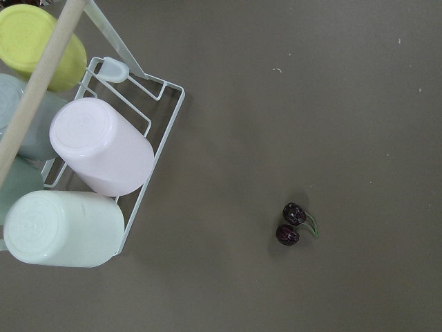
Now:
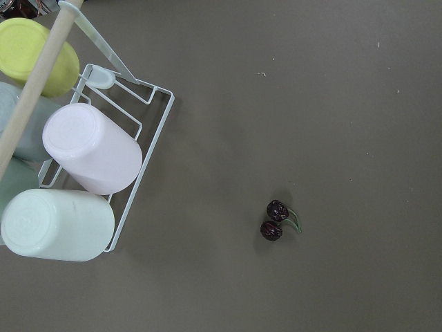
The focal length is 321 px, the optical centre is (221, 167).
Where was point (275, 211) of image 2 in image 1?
[292, 214]
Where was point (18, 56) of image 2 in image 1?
[23, 46]
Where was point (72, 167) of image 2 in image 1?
[82, 167]
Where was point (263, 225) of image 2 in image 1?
[279, 229]
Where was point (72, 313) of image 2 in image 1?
[76, 320]
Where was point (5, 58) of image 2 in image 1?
[9, 48]
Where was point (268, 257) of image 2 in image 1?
[283, 263]
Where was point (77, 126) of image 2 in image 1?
[88, 122]
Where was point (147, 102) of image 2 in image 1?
[157, 98]
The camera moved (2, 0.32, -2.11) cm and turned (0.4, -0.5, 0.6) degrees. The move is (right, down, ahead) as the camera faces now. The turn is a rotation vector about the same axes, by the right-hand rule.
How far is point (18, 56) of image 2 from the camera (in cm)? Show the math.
In image 1: (23, 46)
Lens distortion: small
With the camera's turn undone = (23, 46) rotated by (-0.4, 0.5, -0.6) degrees = (26, 51)
Parallax in x = 26 − 18 = 8 px, too small to triangulate
Estimated depth ≈ 29.4 cm
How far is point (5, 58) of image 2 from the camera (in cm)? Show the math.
In image 1: (9, 48)
Lens distortion: small
With the camera's turn undone = (9, 48) rotated by (-0.4, 0.5, -0.6) degrees = (12, 53)
Parallax in x = 12 − 5 = 7 px, too small to triangulate
Estimated depth ≈ 29.2 cm
